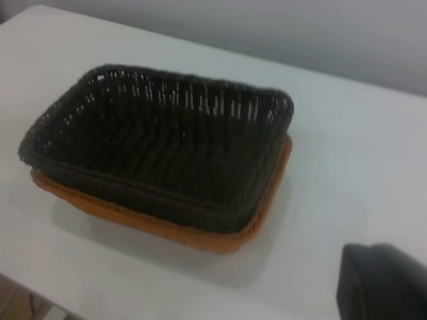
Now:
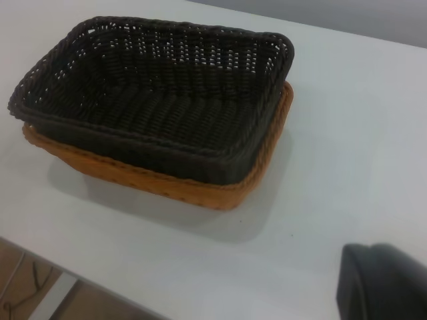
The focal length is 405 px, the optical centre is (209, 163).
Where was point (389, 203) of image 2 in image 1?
hidden
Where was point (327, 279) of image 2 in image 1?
out of view
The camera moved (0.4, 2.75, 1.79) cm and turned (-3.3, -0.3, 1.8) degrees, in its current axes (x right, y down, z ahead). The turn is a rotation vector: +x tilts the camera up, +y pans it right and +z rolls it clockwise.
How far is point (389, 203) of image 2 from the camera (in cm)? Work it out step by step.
Same point in image 1: hidden, so can't triangulate
Depth ≈ 39.2 cm
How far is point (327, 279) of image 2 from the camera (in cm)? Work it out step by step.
Same point in image 1: out of view, so can't triangulate
Depth ≈ 35.2 cm
